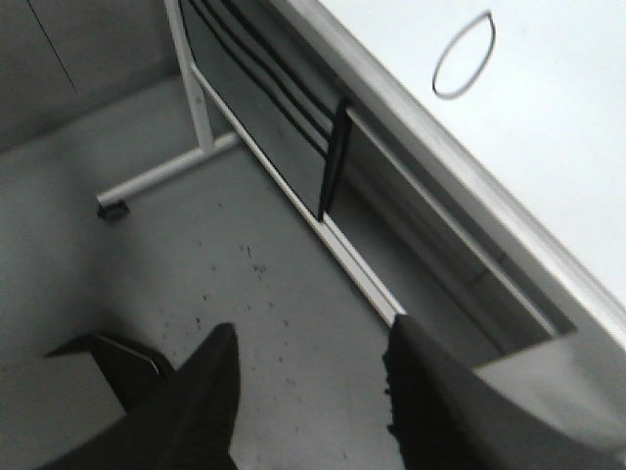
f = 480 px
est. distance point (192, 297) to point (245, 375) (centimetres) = 21.6
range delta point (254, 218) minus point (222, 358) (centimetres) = 109.2
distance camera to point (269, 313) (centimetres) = 108.5
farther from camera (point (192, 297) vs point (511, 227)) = point (192, 297)
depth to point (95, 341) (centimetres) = 90.8
